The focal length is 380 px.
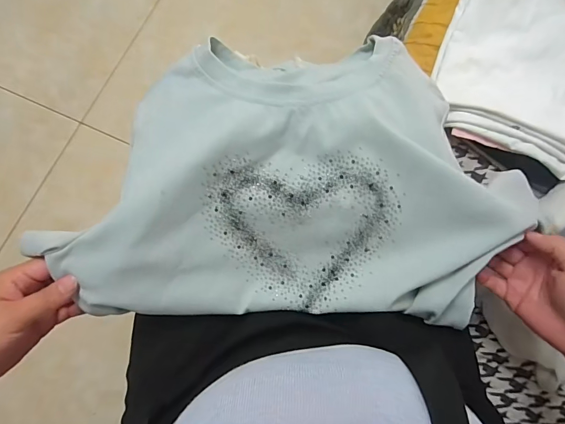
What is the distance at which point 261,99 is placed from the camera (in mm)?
350

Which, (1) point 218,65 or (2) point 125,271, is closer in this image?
(2) point 125,271

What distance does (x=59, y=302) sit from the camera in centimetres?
32.0

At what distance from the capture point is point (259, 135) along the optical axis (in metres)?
0.342

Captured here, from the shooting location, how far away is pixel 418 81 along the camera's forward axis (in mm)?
396

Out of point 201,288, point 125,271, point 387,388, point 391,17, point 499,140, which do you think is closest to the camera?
point 387,388

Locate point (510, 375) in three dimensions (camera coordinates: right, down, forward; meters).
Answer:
(0.286, 0.204, 0.478)

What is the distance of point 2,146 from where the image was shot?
3.088ft

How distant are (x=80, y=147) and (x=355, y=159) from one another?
840 mm

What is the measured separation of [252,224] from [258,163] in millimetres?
58

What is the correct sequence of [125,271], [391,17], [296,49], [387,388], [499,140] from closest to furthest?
[387,388], [125,271], [499,140], [391,17], [296,49]

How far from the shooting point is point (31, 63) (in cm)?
100.4

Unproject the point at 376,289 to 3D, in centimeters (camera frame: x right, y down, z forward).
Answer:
(8.8, 7.3, 35.7)

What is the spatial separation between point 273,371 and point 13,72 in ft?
3.627

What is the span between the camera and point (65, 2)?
3.332ft

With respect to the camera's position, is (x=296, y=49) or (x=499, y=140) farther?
(x=296, y=49)

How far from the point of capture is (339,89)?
353mm

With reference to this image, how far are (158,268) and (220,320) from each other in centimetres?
8.7

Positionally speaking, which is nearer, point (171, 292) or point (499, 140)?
point (171, 292)

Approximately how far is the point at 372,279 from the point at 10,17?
47.67 inches

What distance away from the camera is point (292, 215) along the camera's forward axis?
35.6 cm

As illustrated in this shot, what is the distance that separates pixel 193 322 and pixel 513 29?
564 millimetres

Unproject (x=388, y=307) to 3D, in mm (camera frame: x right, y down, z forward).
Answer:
(97, 87, 348)
